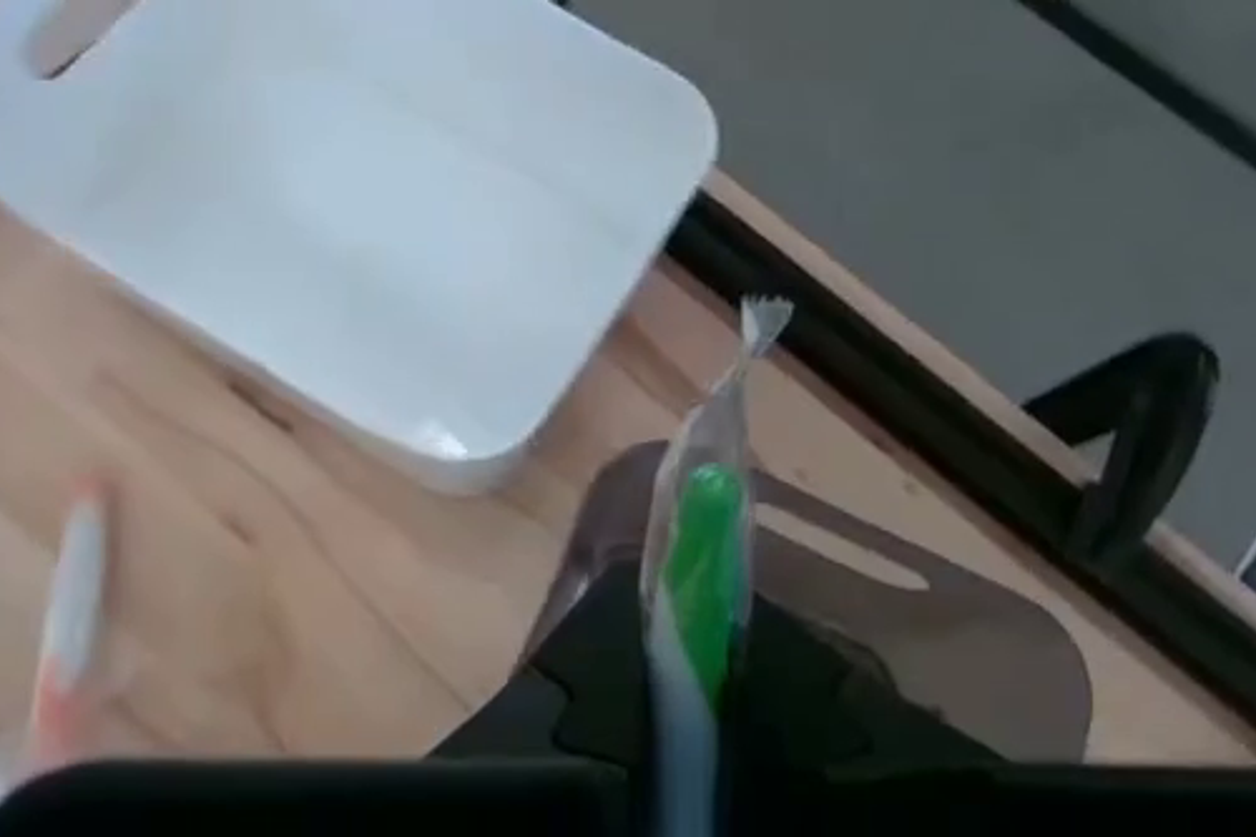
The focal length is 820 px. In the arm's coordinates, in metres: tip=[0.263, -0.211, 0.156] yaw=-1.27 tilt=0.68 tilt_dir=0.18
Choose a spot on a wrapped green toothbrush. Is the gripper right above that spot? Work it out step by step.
Wrapped green toothbrush: at (699, 576)
Spot straight below the gripper: (568, 673)
Error right in the image ≈ -0.001 m
Error up in the image ≈ -0.001 m
Image right, in the arm's axes = (cos(yaw), sin(yaw)) = (cos(-1.27), sin(-1.27)) = (0.296, -0.955)
Image up, in the arm's axes = (-sin(yaw), cos(yaw)) = (0.955, 0.296)
Move = error right * image right + error up * image up = -0.001 * (0.296, -0.955) + (-0.001) * (0.955, 0.296) = (-0.001, 0.001) m
New position = tip + move = (0.263, -0.211) + (-0.001, 0.001) = (0.262, -0.210) m
Distance to move = sqrt((-0.001)^2 + 0.001^2) = 0.001 m
Lined up (within 0.02 m)? 0.001 < 0.02, so yes
